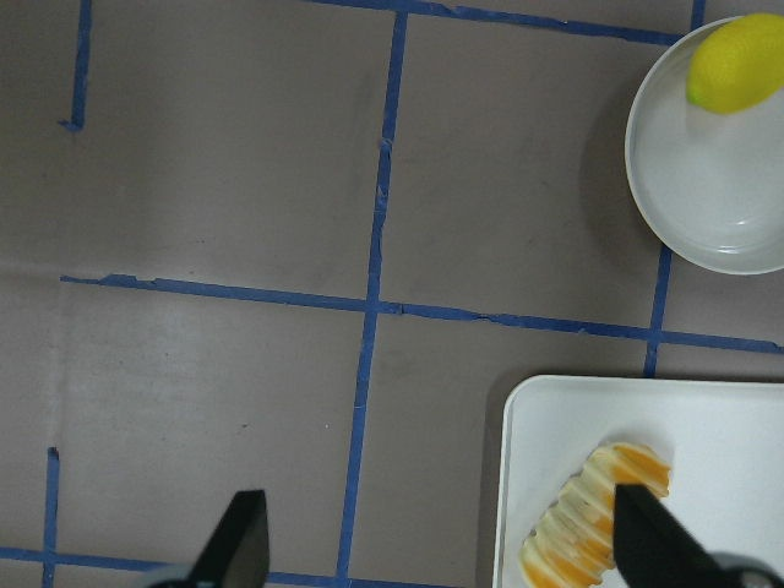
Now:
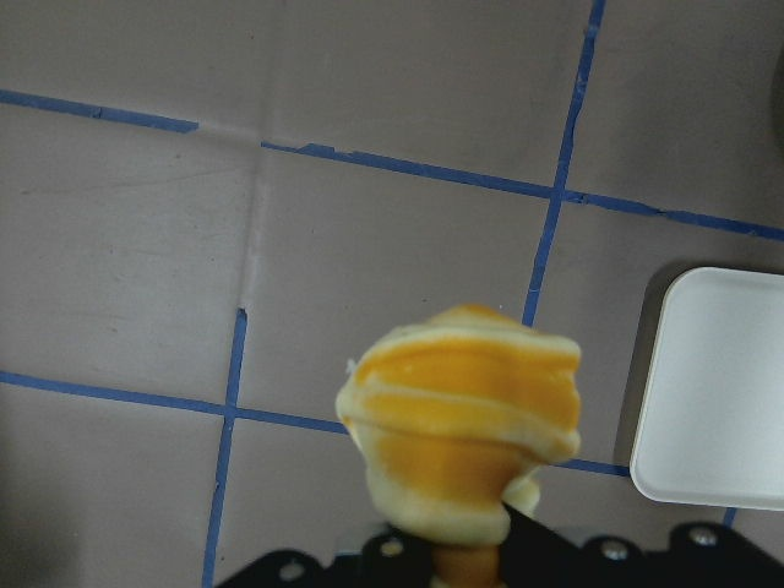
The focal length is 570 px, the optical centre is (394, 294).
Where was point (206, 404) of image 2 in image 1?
[23, 552]
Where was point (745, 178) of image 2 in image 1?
[566, 275]
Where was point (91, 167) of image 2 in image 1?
out of view
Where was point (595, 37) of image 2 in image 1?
[390, 149]
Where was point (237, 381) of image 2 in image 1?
[53, 525]
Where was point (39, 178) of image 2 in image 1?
out of view
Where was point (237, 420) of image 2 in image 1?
[57, 567]
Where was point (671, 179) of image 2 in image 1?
[489, 283]
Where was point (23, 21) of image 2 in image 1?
out of view
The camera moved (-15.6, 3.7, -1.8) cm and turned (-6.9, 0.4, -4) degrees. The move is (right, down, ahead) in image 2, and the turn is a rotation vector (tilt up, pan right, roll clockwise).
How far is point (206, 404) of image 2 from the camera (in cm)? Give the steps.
Match in image 1: (23, 552)
Lens distortion: small
Corrected for the turn = (23, 552) rotated by (6.9, -0.4, 4) degrees = (19, 449)
Parallax in x = 19 − 206 = -187 px
Pixels from centre = 19 − 394 = -375 px
Depth = (focal length × move right − pixels from centre × move ahead) ÷ parallax = (570 × (-15.6) − (-375) × (-1.8)) ÷ (-187) = (-8892 − 675) ÷ (-187) = -9567 ÷ (-187) = 51.2 cm
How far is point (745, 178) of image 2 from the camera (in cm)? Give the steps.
Match in image 1: (566, 275)
Lens distortion: small
Corrected for the turn = (566, 275) rotated by (6.9, -0.4, 4) degrees = (567, 218)
Parallax in x = 567 − 745 = -178 px
Pixels from centre = 567 − 394 = 173 px
Depth = (focal length × move right − pixels from centre × move ahead) ÷ parallax = (570 × (-15.6) − 173 × (-1.8)) ÷ (-178) = (-8892 − (-311.4)) ÷ (-178) = -8580.6 ÷ (-178) = 48.2 cm
